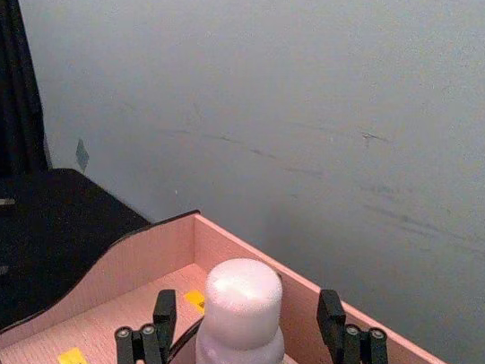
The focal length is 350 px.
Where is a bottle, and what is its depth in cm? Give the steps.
Pixel: (239, 336)
Endpoints: (204, 319), (279, 317)
Apparent size = √((279 - 204)² + (319 - 317)²) = 75 px
Physical size ≈ 3.4 cm
Distance from the camera = focal length · physical size / apparent size = 350 · 3.4 / 75 = 15.9 cm
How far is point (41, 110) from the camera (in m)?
0.859
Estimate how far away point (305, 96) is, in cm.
31.9
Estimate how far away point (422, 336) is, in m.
0.299
